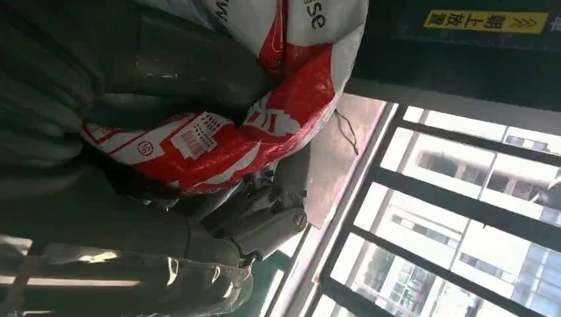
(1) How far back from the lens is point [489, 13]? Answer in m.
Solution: 0.234 metres
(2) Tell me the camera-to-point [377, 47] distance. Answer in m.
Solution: 0.264 metres
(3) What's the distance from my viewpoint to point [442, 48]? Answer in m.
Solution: 0.241 metres
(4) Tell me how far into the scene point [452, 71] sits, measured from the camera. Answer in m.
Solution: 0.232 metres
